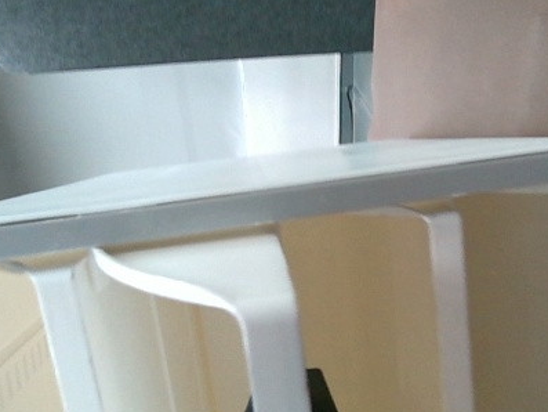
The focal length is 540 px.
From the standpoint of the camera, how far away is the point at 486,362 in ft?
1.042

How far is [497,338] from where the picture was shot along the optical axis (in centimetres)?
29.9

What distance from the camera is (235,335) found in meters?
0.238

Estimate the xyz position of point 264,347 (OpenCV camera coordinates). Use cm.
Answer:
(-0.2, 3.2, 12.3)

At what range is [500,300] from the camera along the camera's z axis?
0.291 metres

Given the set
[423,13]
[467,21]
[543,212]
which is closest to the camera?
[543,212]

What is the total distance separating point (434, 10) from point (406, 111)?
0.113m

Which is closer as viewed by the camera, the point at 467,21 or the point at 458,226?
the point at 458,226

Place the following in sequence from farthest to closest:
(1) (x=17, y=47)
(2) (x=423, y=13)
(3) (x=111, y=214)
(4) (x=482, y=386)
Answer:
(1) (x=17, y=47)
(2) (x=423, y=13)
(4) (x=482, y=386)
(3) (x=111, y=214)

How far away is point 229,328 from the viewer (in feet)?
0.783

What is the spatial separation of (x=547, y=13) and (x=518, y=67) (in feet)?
0.129

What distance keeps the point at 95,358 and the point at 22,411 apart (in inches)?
4.56

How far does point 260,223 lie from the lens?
6.88 inches

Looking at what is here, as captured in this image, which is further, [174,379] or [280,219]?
[174,379]

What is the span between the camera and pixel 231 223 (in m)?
0.174

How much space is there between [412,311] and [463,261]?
0.160 feet

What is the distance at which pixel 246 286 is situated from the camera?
13.7 cm

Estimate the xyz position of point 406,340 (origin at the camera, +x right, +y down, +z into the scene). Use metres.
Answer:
(0.060, 0.061, 0.238)

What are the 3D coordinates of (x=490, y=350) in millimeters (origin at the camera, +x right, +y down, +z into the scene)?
(131, 87, 309)

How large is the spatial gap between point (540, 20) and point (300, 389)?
0.811ft

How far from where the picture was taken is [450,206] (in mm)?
187

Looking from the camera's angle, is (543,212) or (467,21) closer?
(543,212)

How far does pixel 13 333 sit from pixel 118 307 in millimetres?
95
